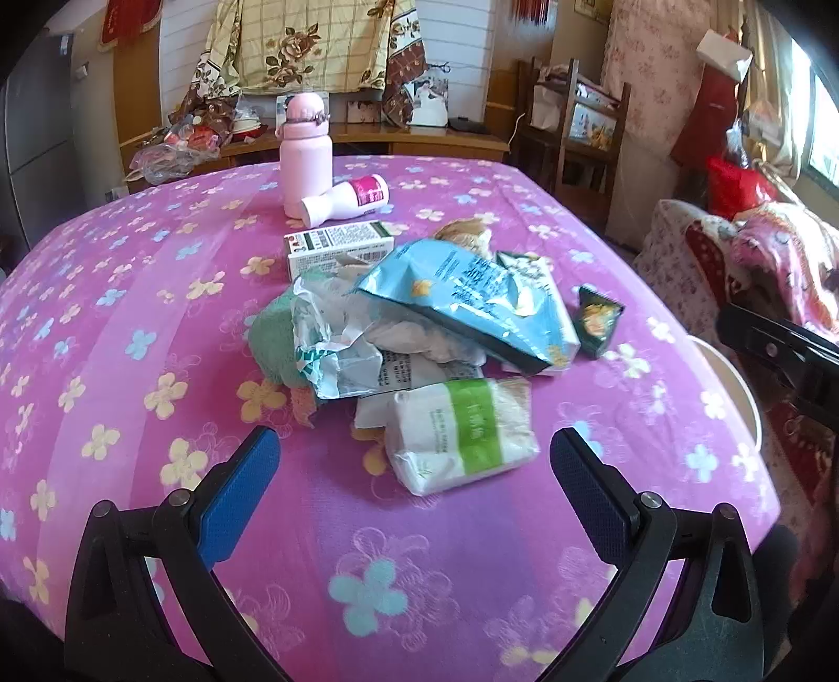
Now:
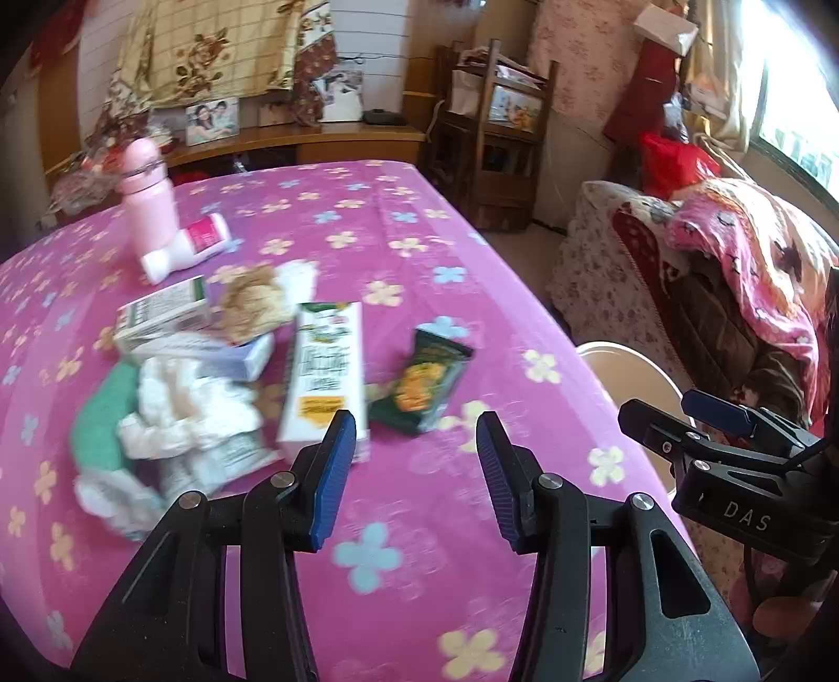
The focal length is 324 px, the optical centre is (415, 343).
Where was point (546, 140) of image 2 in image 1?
[619, 159]
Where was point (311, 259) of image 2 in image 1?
hidden
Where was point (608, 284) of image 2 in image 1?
[679, 296]
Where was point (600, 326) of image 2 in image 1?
hidden
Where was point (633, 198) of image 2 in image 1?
[703, 217]
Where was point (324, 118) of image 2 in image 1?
[412, 121]
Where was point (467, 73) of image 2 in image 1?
[548, 89]
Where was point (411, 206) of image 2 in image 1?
[533, 202]
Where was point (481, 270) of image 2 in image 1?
[603, 257]
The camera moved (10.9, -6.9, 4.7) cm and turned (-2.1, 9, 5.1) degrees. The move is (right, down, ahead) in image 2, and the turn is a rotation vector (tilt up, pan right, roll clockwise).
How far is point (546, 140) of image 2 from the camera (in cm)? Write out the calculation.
In image 1: (619, 159)
Lens distortion: too large to triangulate
Depth by eye ~ 125.6 cm
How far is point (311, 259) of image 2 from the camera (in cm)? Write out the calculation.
In image 1: hidden, so can't triangulate
Depth by eye ~ 34.3 cm
